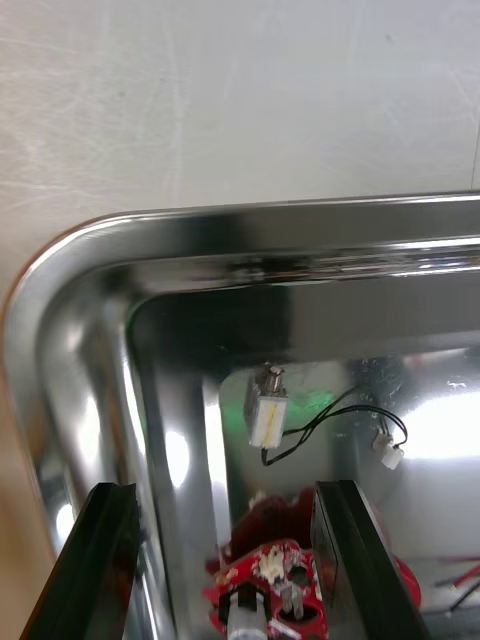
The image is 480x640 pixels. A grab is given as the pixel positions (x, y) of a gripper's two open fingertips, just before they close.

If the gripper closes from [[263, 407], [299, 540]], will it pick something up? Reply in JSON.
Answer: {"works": false, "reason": "finger_hits_object"}

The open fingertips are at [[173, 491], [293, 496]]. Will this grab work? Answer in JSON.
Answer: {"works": false, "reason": "misses"}

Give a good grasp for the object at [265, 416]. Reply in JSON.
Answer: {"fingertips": [[219, 401], [310, 409]]}

